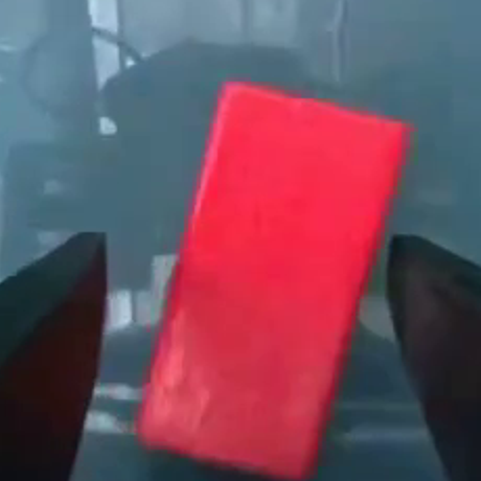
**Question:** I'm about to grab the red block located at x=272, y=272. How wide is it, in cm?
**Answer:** 3.1 centimeters.

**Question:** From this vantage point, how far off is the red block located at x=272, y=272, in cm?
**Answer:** 11.0 centimeters.

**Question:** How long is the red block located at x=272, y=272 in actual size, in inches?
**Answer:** 2.5 inches.

